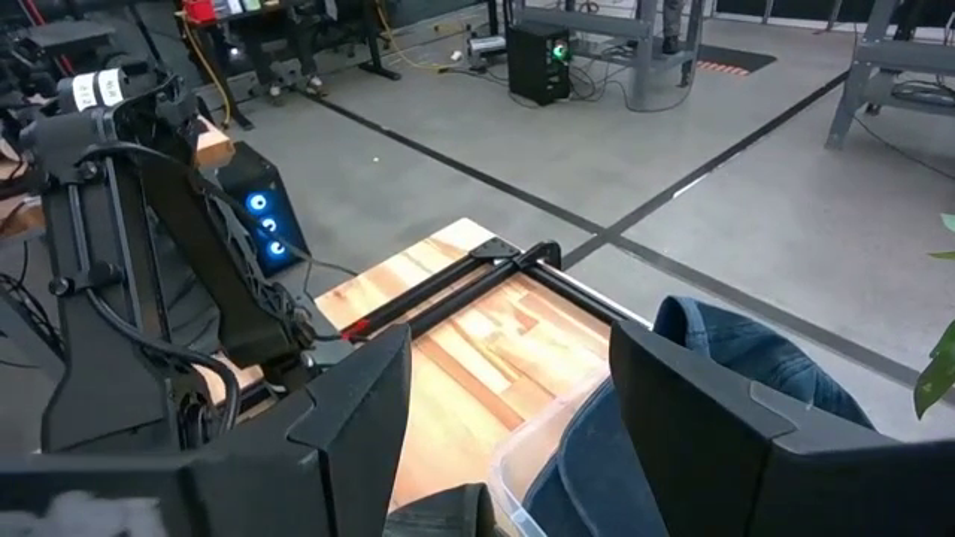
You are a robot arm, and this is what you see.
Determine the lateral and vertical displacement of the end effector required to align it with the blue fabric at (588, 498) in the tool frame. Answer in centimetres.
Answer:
Right 7.8 cm / down 24.9 cm.
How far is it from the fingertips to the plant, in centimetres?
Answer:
Roughly 19.4 cm.
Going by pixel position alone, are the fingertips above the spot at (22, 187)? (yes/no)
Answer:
No.
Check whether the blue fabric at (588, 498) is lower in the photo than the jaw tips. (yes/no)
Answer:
Yes.
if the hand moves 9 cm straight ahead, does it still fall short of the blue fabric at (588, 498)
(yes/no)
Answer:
Yes.
